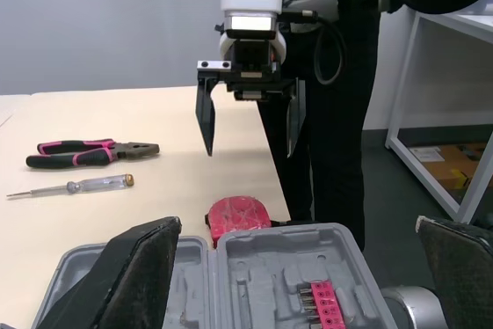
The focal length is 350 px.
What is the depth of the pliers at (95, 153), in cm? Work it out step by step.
Real span ≈ 15.1 cm
Endpoints: (29, 156), (158, 151)
Span in the image = √((158 - 29)² + (156 - 151)²) = 129 px
Depth = focal length × real span / span in the image = 350 × 15.1 / 129 = 41.0 cm
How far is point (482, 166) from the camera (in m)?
1.123
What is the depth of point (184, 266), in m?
0.292
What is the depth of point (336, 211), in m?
0.819
